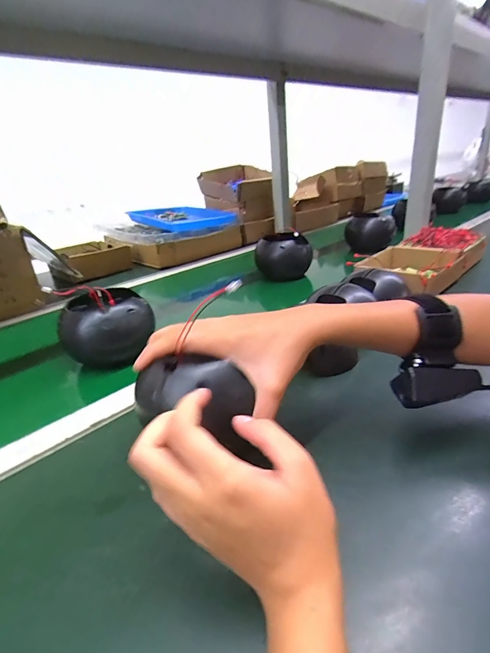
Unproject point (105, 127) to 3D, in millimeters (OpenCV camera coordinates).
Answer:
(-659, -943, 1594)

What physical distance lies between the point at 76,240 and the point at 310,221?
5.515 feet

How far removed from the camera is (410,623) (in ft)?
0.641

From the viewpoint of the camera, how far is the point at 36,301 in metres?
0.723

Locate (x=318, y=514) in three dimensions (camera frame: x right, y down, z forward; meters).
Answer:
(0.040, 0.102, 0.182)

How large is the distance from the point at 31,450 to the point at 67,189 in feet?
6.798

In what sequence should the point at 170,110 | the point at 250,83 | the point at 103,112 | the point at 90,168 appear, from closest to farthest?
the point at 250,83, the point at 170,110, the point at 103,112, the point at 90,168

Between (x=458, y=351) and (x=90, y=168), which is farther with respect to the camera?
(x=90, y=168)

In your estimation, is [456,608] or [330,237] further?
[330,237]

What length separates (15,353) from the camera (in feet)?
2.525

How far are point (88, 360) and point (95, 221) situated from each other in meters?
1.981

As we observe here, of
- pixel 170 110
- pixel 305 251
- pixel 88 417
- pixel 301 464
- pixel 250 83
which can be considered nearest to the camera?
pixel 301 464

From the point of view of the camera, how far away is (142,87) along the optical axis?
1301 mm

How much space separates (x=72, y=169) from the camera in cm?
188.7

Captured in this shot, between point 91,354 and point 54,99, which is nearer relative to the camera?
point 91,354

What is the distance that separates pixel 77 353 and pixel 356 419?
377 millimetres

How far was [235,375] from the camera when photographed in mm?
274

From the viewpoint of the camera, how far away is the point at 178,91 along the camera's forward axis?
47.86 inches

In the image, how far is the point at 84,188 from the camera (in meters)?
1.988

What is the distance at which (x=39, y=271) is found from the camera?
101.9 cm

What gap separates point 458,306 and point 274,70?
93.6 centimetres

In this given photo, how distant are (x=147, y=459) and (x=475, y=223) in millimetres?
1371

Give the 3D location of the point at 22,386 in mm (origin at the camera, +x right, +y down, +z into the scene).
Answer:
(-507, 137, 766)
